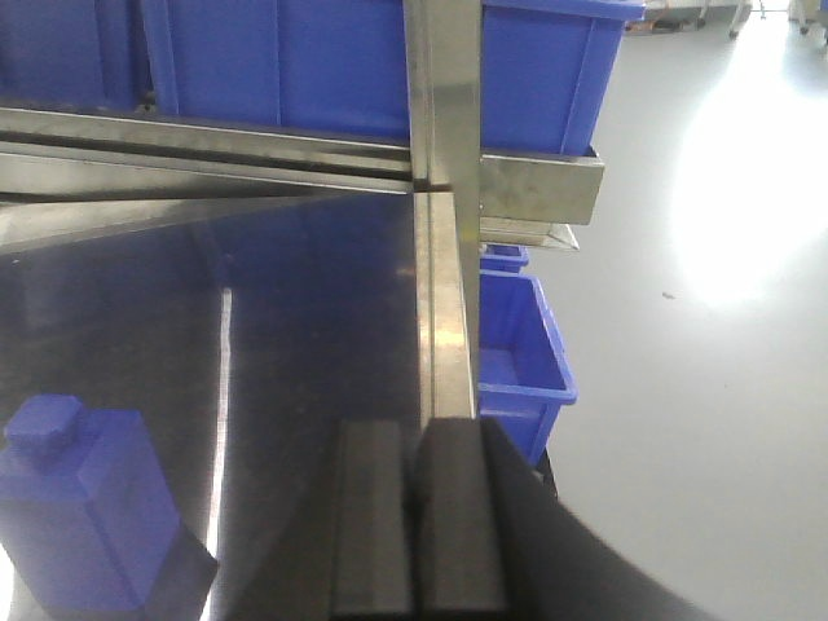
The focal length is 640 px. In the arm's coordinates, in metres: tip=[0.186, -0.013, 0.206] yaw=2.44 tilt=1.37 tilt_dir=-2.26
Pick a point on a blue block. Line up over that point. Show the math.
Blue block: pixel (91, 523)
Where the gripper would land: (415, 451)
Error right in the picture ~ -0.112 m
Error up in the picture ~ 0.057 m (measured in the arm's xy plane; from this camera angle, the point appears below the landing spot)
Picture right, in the arm's axes = (cos(yaw), sin(yaw)) = (cos(2.44), sin(2.44)) = (-0.764, 0.645)
Picture up, in the arm's axes = (-sin(yaw), cos(yaw)) = (-0.645, -0.764)
Move = error right * picture right + error up * picture up = -0.112 * (-0.764, 0.645) + 0.057 * (-0.645, -0.764) = (0.049, -0.116) m
Goal = tip + move = (0.186, -0.013) + (0.049, -0.116) = (0.235, -0.129) m
Distance to move = sqrt(0.049**2 + (-0.116)**2) = 0.126 m
Lined up to begin with (within 0.02 m)? 0.126 >= 0.02, so no
